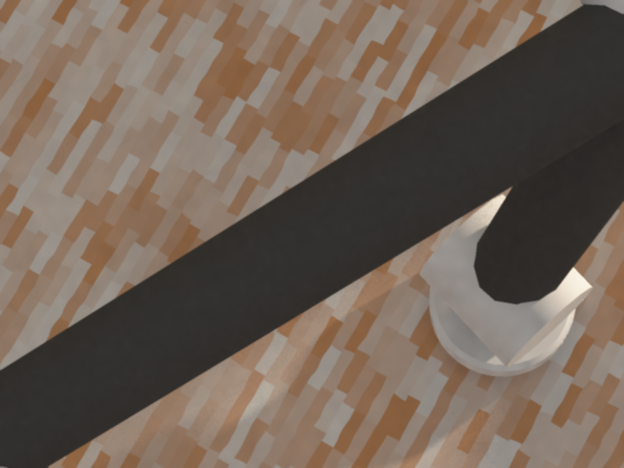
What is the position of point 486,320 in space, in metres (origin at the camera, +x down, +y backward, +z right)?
(0.057, -1.194, 0.115)

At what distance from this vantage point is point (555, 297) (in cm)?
117.9

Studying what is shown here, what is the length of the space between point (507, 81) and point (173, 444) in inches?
20.02

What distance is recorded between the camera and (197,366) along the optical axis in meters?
0.969

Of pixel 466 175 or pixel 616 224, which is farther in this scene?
pixel 616 224

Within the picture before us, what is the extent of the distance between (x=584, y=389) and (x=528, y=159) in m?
0.426

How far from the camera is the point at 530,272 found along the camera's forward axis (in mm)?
1137

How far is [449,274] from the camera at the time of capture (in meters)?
1.199

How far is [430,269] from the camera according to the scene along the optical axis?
1.208 meters

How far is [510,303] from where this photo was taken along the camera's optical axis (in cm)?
118.1

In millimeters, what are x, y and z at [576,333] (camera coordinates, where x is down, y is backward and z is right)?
(72, -1311, 191)

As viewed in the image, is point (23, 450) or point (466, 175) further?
point (23, 450)

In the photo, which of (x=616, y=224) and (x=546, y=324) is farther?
(x=616, y=224)

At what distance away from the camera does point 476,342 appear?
1280mm

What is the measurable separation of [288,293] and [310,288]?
0.011 meters

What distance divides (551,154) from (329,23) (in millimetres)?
485

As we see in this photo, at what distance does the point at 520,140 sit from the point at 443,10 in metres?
0.481

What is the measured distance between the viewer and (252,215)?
95.9cm

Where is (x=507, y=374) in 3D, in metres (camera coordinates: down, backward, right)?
(0.100, -1.292, 0.139)

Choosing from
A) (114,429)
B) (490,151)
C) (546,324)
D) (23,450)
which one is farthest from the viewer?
(114,429)

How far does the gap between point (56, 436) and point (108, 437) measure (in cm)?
33.6

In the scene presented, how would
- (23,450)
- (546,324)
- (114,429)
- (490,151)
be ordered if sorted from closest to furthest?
(490,151), (23,450), (546,324), (114,429)

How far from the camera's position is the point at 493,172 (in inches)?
36.01
